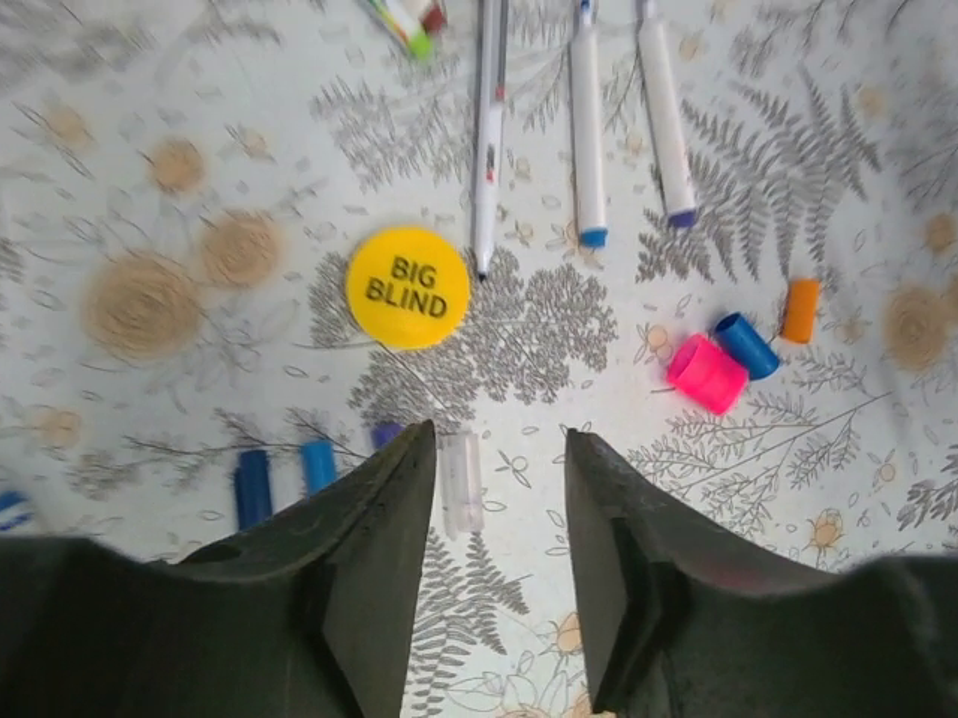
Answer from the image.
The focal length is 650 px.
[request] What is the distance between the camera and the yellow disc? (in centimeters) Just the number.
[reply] 26
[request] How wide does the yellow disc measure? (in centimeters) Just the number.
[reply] 5
